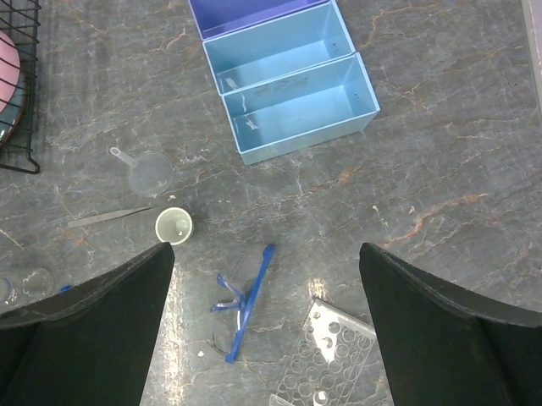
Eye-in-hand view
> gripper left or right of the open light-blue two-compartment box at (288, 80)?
Left
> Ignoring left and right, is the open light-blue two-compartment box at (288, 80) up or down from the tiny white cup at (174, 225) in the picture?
Up
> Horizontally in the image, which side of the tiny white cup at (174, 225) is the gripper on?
Right
